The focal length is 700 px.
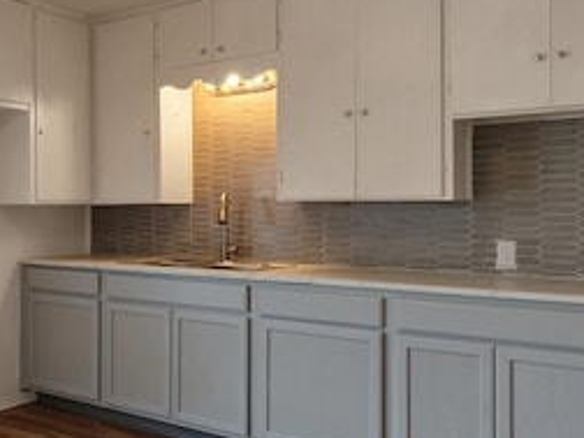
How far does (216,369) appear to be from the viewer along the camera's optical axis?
364 centimetres

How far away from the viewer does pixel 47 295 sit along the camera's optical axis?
164 inches

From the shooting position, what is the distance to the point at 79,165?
424 cm

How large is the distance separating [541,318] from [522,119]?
0.99 meters

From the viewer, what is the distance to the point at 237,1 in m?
3.83

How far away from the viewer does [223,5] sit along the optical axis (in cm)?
387

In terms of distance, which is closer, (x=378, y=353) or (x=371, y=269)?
(x=378, y=353)

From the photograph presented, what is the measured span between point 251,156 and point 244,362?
128 centimetres

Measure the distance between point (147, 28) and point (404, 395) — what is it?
2.46 meters

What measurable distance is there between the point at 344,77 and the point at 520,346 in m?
1.45

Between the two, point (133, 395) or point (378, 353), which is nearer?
point (378, 353)

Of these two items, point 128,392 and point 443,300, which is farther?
point 128,392

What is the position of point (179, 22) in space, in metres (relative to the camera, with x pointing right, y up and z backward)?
(-0.66, 1.15, -4.01)

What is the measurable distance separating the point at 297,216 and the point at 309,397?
1087 mm

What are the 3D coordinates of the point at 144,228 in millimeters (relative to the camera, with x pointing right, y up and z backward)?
(-983, -63, -4578)

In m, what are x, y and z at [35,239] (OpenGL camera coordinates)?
(-1.67, -0.14, -4.36)

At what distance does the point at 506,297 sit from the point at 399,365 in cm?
53

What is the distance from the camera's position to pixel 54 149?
4.03 meters

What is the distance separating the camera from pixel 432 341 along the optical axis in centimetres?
315

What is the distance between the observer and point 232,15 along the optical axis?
384 cm

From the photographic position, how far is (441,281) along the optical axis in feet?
10.9
